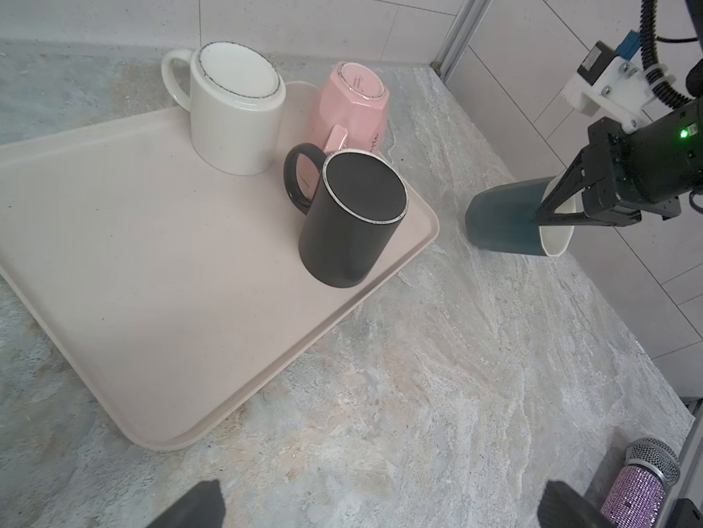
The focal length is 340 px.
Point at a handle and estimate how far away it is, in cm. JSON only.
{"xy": [173, 87], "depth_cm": 34.1}
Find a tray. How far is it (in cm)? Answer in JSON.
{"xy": [142, 248], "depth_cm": 28.9}
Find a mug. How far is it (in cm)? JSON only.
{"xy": [235, 98], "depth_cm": 29.9}
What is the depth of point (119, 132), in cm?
32.7
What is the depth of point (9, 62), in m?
0.318
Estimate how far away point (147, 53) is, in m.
0.390
